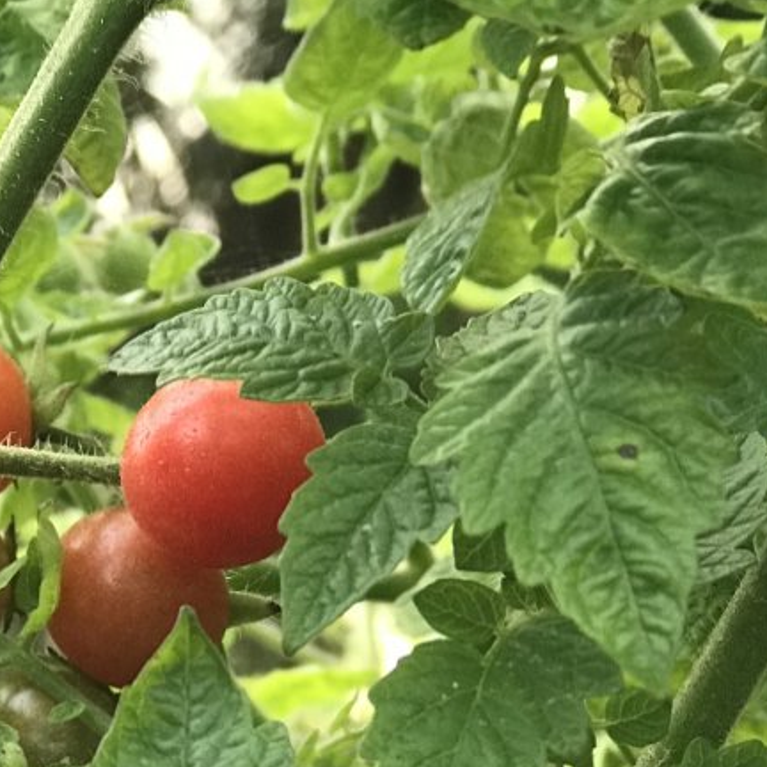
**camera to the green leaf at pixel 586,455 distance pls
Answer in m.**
0.354 metres.

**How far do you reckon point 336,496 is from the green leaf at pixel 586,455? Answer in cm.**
About 3.7 centimetres apart.

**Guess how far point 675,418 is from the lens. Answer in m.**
Point 675,418 sits about 0.353 metres away.

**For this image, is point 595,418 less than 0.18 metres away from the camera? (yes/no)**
No

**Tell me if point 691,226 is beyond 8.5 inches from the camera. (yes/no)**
Yes

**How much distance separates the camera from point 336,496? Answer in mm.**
Somewhere near 376 millimetres.

